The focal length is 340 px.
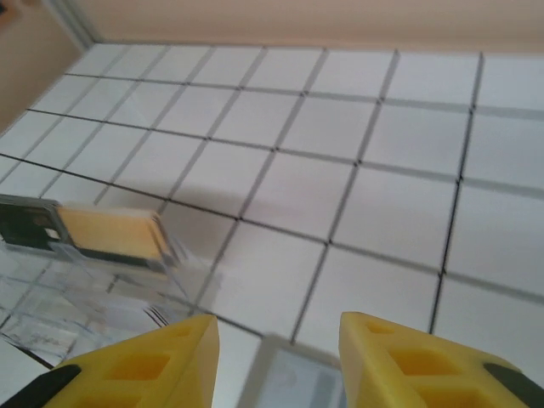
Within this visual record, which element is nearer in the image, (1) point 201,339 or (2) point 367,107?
(1) point 201,339

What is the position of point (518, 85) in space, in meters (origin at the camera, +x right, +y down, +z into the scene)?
(0.273, -0.135, 0.366)

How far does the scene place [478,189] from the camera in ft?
1.021

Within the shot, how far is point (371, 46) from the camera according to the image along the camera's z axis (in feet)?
1.523

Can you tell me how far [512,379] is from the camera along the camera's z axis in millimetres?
58

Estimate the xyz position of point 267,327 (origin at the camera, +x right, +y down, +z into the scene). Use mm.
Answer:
(-4, 103, 288)

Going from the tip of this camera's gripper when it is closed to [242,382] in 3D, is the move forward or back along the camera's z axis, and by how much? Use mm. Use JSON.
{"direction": "forward", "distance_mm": 175}

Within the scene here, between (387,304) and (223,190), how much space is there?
21.0cm

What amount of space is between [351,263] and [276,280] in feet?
0.229

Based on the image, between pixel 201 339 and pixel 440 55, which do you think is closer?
pixel 201 339

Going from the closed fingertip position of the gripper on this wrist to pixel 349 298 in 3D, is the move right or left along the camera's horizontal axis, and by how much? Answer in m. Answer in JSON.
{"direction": "right", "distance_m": 0.064}

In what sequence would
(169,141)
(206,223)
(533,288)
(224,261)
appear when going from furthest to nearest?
1. (169,141)
2. (206,223)
3. (224,261)
4. (533,288)

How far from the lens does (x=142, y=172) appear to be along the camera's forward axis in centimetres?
43.5

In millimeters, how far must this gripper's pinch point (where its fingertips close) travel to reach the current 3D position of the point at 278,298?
212

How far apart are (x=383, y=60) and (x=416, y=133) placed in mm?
139

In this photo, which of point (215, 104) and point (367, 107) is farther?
point (215, 104)

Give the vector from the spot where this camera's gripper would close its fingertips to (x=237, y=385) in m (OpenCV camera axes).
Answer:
(-0.029, 0.108, 0.175)

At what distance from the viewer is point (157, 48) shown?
1.990 feet

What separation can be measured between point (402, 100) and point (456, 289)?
0.756ft

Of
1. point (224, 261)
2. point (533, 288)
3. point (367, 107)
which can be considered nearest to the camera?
point (533, 288)

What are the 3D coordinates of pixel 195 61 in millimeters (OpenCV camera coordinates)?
(-125, -241, 551)

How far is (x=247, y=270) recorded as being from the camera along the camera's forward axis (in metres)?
0.322

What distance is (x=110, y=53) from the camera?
641mm

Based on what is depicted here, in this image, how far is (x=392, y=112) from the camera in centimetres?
38.9

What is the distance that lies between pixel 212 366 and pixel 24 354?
1.142 feet

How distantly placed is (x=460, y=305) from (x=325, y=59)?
362mm

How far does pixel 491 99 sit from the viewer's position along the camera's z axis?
0.365m
